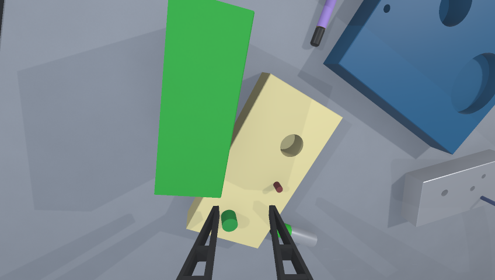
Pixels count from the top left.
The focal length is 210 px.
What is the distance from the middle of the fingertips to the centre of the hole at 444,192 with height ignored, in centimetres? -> 22
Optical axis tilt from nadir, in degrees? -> 23
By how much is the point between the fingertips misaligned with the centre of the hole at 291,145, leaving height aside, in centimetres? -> 5
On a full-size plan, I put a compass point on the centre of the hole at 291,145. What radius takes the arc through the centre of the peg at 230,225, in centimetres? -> 8
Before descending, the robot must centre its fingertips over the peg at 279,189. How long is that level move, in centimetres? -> 3
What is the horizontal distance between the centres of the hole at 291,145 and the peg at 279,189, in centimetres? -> 3
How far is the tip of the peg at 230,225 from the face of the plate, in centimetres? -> 1
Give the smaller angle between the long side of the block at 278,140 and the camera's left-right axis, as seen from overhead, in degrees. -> 61
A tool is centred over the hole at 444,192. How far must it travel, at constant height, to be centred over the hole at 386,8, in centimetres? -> 20
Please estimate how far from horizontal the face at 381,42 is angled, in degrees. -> 0
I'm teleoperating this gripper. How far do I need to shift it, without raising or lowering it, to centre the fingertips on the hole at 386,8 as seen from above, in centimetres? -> 16
